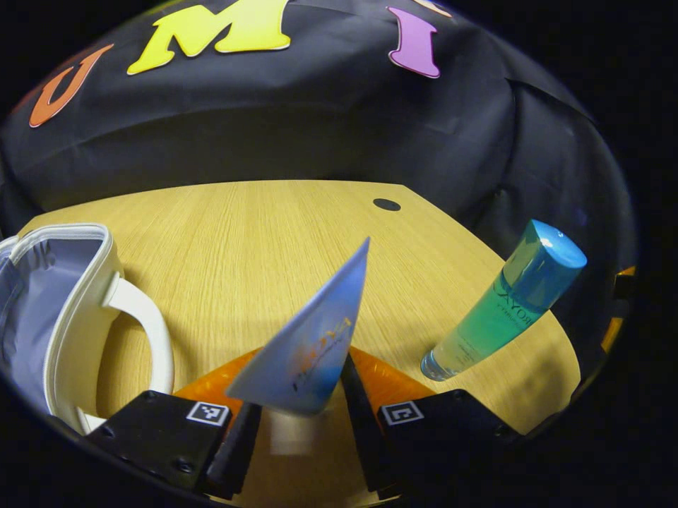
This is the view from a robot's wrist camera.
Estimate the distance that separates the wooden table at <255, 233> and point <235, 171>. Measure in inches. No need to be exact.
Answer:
8 in
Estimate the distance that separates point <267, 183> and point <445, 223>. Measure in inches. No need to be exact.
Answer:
14 in
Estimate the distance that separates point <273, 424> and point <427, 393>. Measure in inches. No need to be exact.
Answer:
4 in
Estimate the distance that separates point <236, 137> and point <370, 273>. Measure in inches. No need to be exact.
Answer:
14 in
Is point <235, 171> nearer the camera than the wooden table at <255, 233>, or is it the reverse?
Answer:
The wooden table at <255, 233>
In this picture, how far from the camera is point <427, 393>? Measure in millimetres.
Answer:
79 mm
